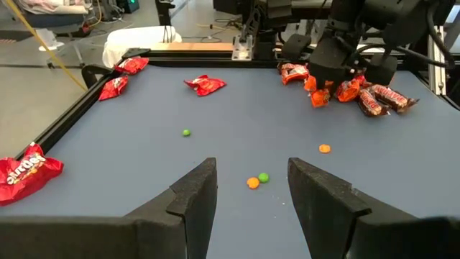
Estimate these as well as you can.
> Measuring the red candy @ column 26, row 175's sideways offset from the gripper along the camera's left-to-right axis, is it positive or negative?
negative
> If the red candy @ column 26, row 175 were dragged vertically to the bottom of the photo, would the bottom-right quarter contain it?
no
